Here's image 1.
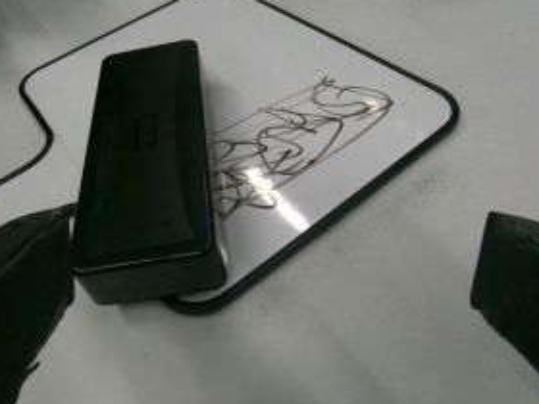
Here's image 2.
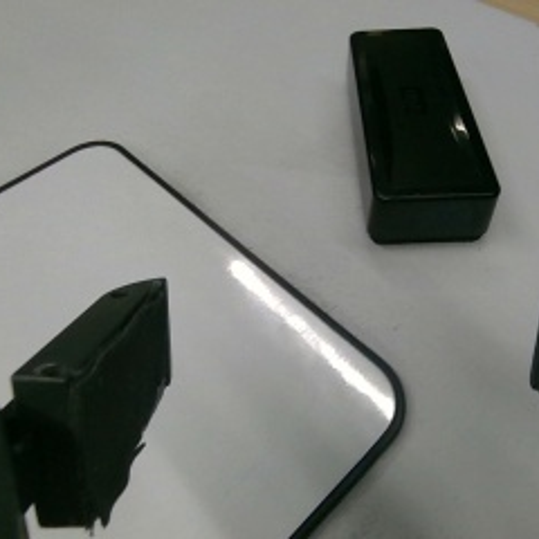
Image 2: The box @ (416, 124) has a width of 5 cm.
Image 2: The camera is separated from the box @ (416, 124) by 21 cm.
